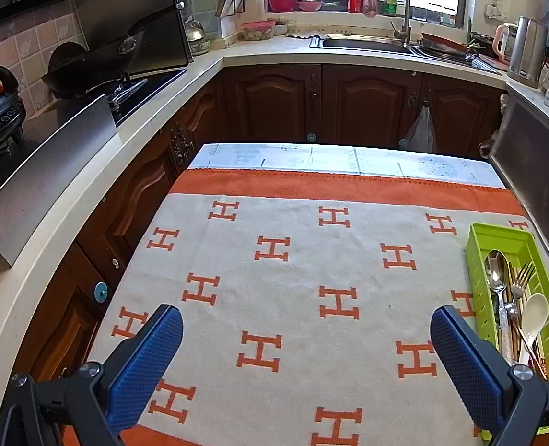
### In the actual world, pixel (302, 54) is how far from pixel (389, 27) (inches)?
27 inches.

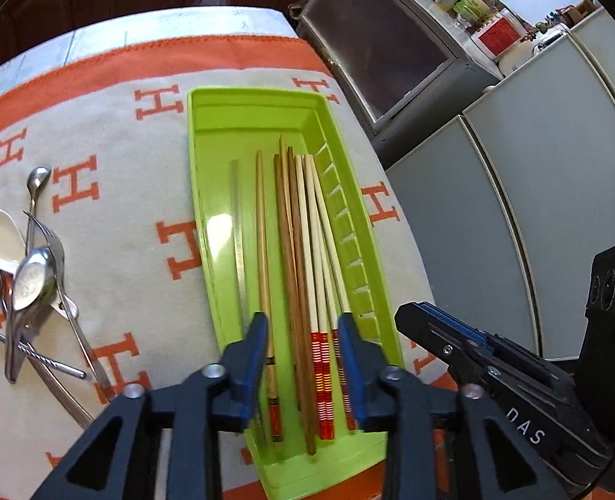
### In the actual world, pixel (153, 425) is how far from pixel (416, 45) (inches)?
28 inches.

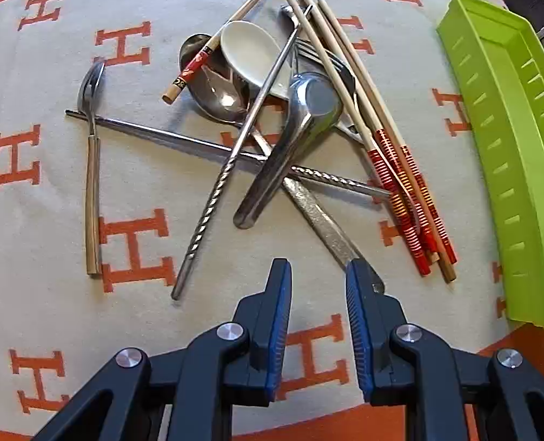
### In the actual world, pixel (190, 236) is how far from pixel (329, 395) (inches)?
5 inches.

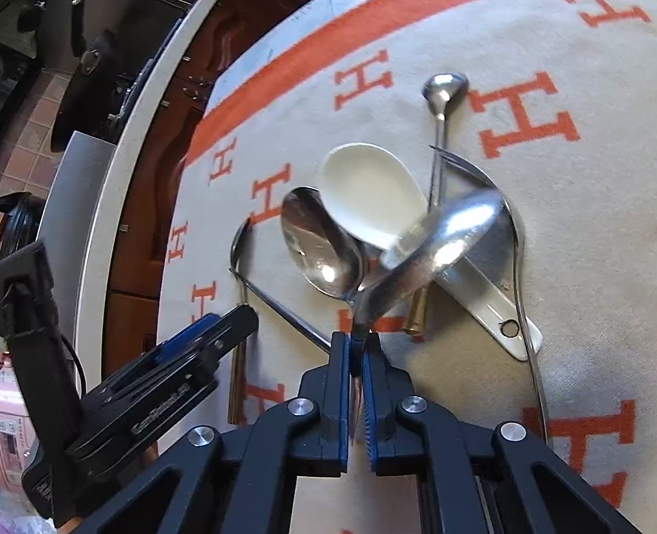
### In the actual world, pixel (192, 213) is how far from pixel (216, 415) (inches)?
8 inches.

